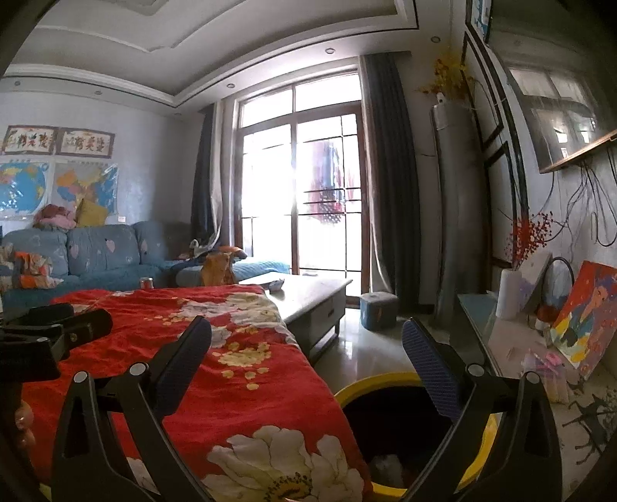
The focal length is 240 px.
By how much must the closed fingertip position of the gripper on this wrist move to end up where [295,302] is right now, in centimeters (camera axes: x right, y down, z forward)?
(-6.0, 20.3, 104.1)

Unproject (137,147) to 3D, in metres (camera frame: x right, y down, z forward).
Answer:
(-2.381, -1.496, 2.433)

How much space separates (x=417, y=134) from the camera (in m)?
1.768

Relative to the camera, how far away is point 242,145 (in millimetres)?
2850

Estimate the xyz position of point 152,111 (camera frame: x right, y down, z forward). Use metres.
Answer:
(-2.282, -2.101, 2.455)

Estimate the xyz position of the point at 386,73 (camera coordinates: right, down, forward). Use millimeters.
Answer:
(778, -1768, 1732)

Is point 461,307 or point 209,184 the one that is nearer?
point 461,307

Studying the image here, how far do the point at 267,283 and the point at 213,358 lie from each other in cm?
113.5

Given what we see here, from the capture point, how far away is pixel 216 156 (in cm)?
272.3

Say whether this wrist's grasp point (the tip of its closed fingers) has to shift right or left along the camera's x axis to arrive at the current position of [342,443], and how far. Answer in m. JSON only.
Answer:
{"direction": "right", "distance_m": 0.035}

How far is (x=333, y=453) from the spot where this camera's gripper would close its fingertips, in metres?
0.159

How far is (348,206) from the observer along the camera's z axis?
95.23 inches

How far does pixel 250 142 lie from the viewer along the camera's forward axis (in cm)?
283.5

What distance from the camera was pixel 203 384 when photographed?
10.33 inches

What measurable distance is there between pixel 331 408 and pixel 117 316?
1.799ft

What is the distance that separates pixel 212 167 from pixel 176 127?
130.7cm

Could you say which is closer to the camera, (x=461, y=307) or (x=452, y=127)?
(x=461, y=307)

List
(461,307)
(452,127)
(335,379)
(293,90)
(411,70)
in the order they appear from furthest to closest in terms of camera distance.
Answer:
(293,90) → (411,70) → (452,127) → (335,379) → (461,307)

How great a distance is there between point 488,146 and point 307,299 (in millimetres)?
1741

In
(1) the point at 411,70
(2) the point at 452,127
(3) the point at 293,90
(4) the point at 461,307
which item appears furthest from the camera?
(3) the point at 293,90

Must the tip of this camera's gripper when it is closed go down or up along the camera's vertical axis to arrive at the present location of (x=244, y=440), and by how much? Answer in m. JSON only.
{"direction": "down", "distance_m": 0.142}

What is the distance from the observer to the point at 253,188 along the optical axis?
9.425ft

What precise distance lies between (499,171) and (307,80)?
238.1cm

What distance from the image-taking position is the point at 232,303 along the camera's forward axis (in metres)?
0.636

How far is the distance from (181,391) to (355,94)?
287.2 centimetres

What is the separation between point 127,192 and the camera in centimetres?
239.7

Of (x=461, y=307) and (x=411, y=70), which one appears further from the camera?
(x=411, y=70)
